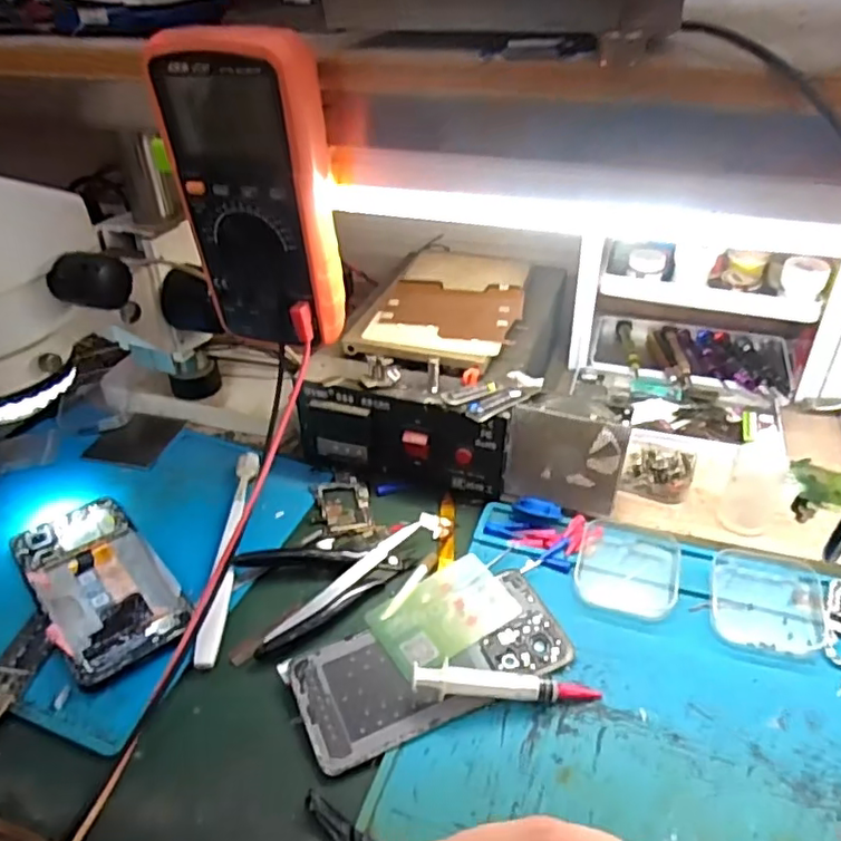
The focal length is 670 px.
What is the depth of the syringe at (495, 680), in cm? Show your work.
Edge pixels: (412, 682), (600, 692)
True size across the line of sight ~ 10.4 cm
Apparent size = sqrt((600 - 412)**2 + (692 - 682)**2) = 188 px
Distance = focal length * true size / apparent size = 670 * 10.4 / 188 = 37.1 cm
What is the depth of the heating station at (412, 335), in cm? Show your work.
Edge pixels: (305, 458), (564, 272)
True size across the line of sight ~ 27.1 cm
Apparent size = sqrt((564 - 305)**2 + (458 - 272)**2) = 319 px
Distance = focal length * true size / apparent size = 670 * 27.1 / 319 = 56.9 cm
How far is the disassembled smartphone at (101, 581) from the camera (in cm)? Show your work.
Edge pixels: (55, 517), (142, 659)
True size across the line of sight ~ 11.1 cm
Apparent size = sqrt((142 - 55)**2 + (659 - 517)**2) = 167 px
Distance = focal length * true size / apparent size = 670 * 11.1 / 167 = 44.5 cm
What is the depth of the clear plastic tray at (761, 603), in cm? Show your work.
Edge pixels: (710, 604), (824, 603)
True size across the line of sight ~ 7.2 cm
Apparent size = sqrt((824 - 710)**2 + (604 - 603)**2) = 114 px
Distance = focal length * true size / apparent size = 670 * 7.2 / 114 = 42.3 cm
